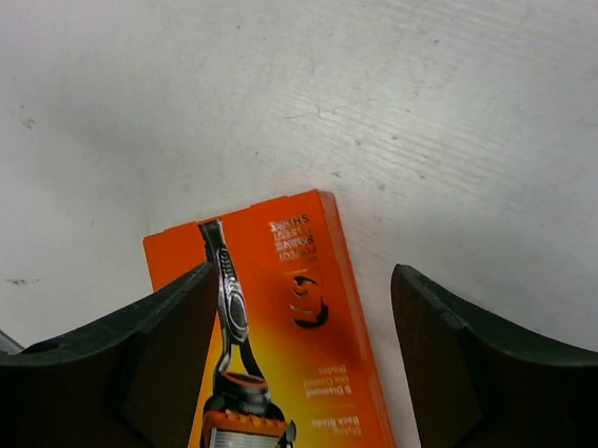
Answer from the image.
1. which one is more distant the spot at pixel (200, 8) or the spot at pixel (312, 302)
Answer in a sentence.
Checking the spot at pixel (200, 8) against the spot at pixel (312, 302), the farther from the camera turns out to be the spot at pixel (200, 8).
2. Give the depth of the spot at pixel (354, 390) relative to the camera. No need to be exact. Answer in a sentence.
From the lens, the spot at pixel (354, 390) is about 19 cm away.
3. How far is the spot at pixel (354, 390) to the spot at pixel (485, 34)? No need to be exact. Answer in a sentence.
The segment joining the spot at pixel (354, 390) and the spot at pixel (485, 34) has a length of 18 cm.
4. I'd like the distance from the camera to the spot at pixel (165, 131). No need to be exact. Answer in a sentence.
The distance from the camera to the spot at pixel (165, 131) is 24 cm.
5. How far away does the spot at pixel (485, 34) sit from the point where this was shot? No need to be exact. Answer in a sentence.
The distance from the camera to the spot at pixel (485, 34) is 19 cm.
6. What is the distance between the camera and the spot at pixel (204, 354)? No need to be exact. Answer in a sentence.
The spot at pixel (204, 354) lies at roughly 13 cm from the camera.
